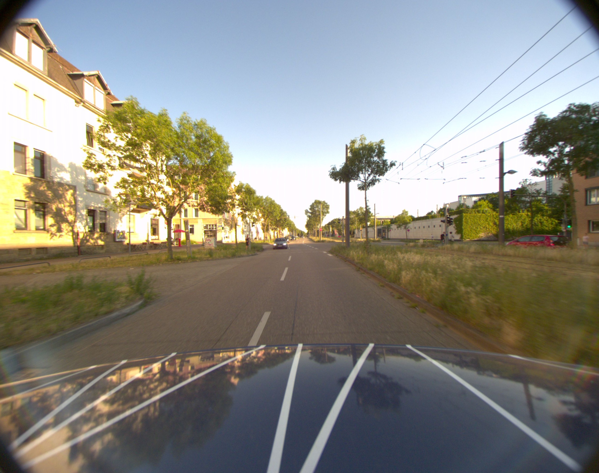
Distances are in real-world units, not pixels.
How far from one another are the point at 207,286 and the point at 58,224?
597 inches

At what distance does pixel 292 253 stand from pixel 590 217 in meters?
35.0

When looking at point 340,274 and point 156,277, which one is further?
point 156,277

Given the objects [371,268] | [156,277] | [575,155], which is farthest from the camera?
[575,155]

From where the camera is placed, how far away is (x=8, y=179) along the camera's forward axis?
39.2 feet

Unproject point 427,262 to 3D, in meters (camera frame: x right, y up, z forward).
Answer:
(4.33, -0.80, 7.17)

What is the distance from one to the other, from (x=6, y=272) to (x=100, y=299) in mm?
9959

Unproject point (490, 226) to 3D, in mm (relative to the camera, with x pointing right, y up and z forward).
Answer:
(39708, 2641, 43877)

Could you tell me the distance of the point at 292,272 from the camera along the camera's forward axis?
9.56 meters

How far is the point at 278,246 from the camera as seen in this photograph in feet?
87.0

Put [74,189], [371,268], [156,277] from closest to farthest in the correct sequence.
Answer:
1. [371,268]
2. [156,277]
3. [74,189]

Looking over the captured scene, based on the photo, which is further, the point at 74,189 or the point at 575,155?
the point at 74,189

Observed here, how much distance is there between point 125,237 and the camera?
1971 centimetres

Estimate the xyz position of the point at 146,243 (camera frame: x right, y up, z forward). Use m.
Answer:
(-15.21, -0.49, 20.75)

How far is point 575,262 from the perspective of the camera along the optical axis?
9395 mm

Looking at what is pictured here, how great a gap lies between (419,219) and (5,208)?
234ft

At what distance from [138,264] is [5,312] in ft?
26.2

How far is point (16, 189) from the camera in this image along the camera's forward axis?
12.3 metres

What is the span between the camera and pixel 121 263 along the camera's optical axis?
41.4 ft

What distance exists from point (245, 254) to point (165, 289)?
10.5 metres

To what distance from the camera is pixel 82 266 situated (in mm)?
11468

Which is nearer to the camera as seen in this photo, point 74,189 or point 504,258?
point 504,258

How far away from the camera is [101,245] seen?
17.5 meters
